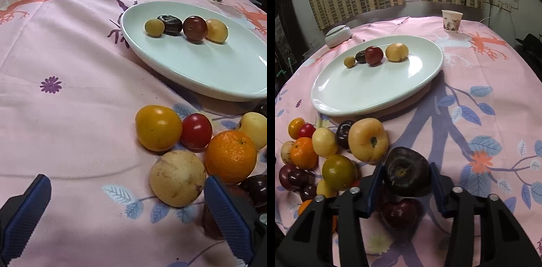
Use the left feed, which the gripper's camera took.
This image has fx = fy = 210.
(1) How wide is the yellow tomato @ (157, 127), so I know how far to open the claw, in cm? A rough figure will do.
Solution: 4 cm.
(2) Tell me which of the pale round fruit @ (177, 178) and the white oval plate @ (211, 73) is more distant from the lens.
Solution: The white oval plate.
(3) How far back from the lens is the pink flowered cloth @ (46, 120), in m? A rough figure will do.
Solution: 0.19 m.
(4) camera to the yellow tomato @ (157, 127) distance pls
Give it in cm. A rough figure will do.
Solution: 16 cm.
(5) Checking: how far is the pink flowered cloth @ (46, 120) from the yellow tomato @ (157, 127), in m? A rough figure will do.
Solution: 0.11 m.
